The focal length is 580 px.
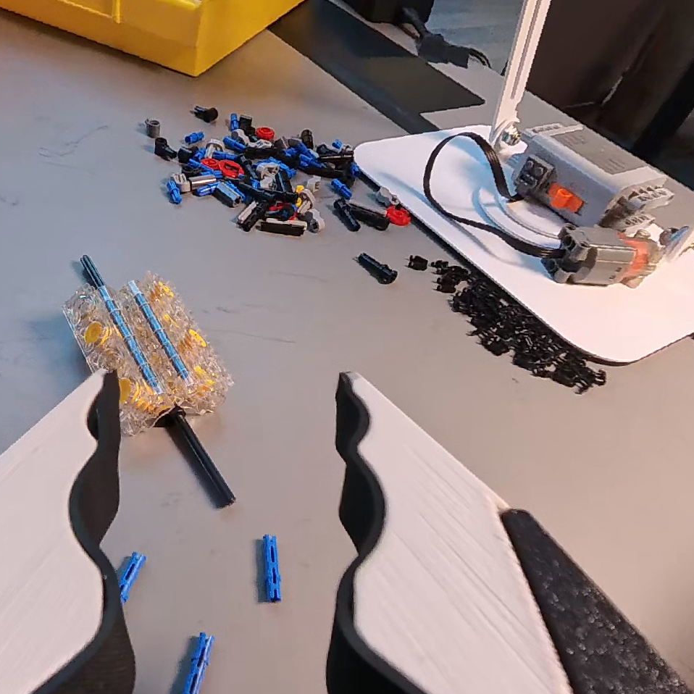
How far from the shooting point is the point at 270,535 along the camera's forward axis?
19.7cm

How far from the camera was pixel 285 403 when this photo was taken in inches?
9.92

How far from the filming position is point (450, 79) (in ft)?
1.942

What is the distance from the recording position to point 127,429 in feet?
0.695

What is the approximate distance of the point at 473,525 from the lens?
0.092 metres

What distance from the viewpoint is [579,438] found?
0.289m

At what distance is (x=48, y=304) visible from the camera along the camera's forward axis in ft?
0.827

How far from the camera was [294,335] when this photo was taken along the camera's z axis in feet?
0.937
